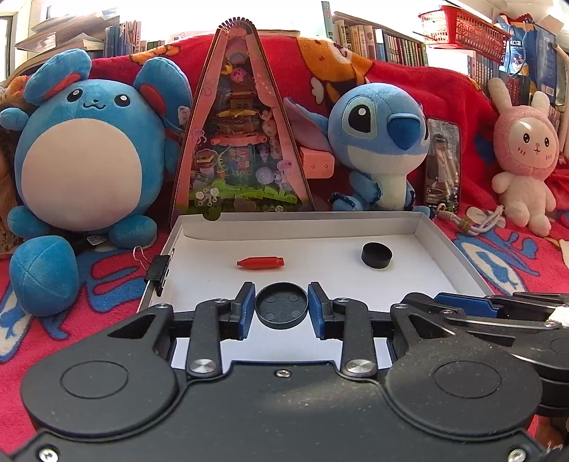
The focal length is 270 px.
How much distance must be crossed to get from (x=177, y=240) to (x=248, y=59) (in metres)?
0.20

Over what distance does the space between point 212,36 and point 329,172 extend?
0.26 meters

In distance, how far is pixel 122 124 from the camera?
0.22 metres

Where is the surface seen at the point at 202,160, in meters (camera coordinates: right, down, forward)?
(-0.094, -0.080, 0.288)

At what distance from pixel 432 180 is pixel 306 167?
23.4 cm

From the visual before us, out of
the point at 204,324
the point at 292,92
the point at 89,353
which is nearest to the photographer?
the point at 89,353

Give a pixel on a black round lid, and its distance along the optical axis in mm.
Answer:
[281,306], 149 mm

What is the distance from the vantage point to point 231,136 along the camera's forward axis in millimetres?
280

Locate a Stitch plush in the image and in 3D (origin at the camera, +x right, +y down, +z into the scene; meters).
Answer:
[377, 141], at (0.106, -0.101, 0.279)

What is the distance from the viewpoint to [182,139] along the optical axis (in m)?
0.28

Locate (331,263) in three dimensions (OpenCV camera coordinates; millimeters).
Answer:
(49, 34, 274)

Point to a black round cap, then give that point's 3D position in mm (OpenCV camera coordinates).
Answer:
(376, 255), at (99, 26, 274)

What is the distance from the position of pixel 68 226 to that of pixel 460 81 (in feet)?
2.05

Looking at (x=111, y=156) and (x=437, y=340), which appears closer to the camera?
(x=437, y=340)

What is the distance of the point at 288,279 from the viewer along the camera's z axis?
9.92 inches

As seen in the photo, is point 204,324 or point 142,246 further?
point 142,246

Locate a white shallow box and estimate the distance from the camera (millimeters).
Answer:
(423,227), 308 millimeters

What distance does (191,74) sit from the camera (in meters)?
0.28

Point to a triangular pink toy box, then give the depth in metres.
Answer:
(241, 135), 0.279 metres

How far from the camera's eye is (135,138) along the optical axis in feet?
0.76

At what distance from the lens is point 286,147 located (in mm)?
280

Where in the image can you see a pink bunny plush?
(524, 156)

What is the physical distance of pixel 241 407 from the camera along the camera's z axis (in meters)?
0.05
